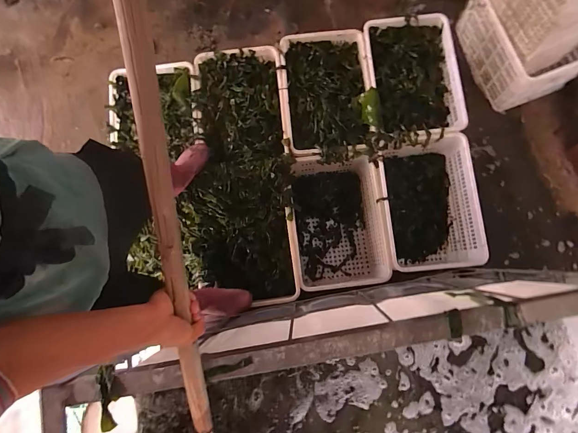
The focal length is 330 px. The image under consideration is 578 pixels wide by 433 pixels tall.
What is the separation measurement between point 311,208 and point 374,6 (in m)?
1.18

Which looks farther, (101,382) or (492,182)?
(492,182)

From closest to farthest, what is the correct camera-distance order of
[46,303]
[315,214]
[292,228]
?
[46,303] < [292,228] < [315,214]

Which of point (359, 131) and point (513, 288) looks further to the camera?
point (359, 131)

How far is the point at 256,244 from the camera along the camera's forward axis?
1.29 metres

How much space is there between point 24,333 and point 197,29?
5.731 feet

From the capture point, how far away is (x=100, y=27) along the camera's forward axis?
175.8 centimetres

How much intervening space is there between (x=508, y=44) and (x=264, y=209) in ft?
4.14

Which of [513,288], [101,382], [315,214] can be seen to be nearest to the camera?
[101,382]

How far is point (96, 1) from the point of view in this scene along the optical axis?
175.6 cm

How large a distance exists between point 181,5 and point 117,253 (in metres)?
1.55

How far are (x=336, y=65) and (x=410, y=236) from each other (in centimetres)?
80.2

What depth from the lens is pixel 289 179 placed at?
1304mm

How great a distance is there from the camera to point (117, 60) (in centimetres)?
168.1

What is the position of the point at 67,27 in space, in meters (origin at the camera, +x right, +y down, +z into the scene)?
(-1.170, -1.000, 1.729)

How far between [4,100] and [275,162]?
5.049ft

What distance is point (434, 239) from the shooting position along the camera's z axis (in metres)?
1.45

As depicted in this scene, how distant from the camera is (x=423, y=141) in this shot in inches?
51.54

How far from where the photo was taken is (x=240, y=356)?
608 mm

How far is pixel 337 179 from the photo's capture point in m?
1.50

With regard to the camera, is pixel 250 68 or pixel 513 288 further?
pixel 250 68

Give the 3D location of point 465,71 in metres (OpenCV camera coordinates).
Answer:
(0.904, -0.745, 1.664)

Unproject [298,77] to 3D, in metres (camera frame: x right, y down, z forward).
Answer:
(0.038, -0.571, 1.339)
